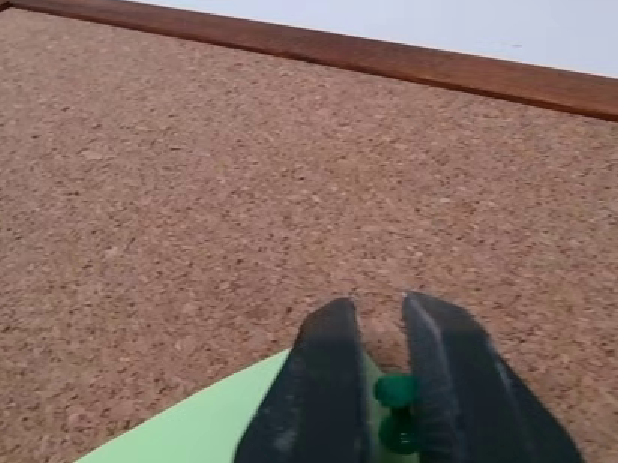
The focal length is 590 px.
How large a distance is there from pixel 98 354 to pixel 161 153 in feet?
0.229

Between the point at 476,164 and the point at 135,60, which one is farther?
the point at 135,60

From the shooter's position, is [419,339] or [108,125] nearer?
[419,339]

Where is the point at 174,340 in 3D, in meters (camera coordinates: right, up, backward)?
(-0.027, -0.022, -0.118)

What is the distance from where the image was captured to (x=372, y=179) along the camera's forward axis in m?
0.148

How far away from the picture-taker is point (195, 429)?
0.102 meters

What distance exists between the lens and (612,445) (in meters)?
0.089

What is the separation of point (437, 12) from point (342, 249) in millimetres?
154

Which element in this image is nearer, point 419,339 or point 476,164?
point 419,339

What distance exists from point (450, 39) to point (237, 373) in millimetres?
165

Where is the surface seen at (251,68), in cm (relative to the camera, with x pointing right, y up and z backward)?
(-1.9, 5.5, -20.3)

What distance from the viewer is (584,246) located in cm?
12.1

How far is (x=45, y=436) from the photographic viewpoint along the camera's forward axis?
106 millimetres

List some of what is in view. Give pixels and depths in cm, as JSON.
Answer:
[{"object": "green pin", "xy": [393, 412], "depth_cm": 9.1}]

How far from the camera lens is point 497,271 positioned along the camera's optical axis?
11.9cm

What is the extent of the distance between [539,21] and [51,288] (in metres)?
0.197

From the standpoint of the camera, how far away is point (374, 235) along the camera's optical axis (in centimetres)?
13.3

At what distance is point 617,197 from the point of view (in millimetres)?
131
